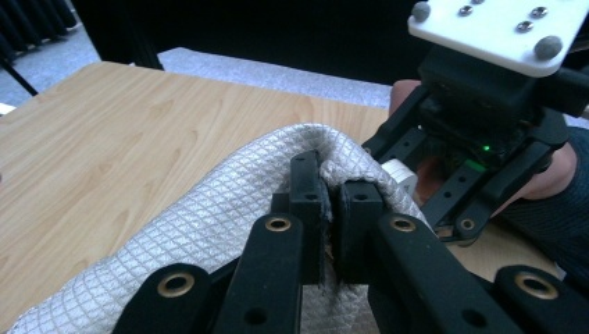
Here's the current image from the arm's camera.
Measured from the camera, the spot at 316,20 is 102.4 cm away.
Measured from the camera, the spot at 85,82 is 41.9 cm away.
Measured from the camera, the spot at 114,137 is 33.8 cm away.
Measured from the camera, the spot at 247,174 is 10.9 cm away.
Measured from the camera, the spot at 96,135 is 34.1 cm away.
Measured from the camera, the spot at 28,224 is 26.1 cm away.
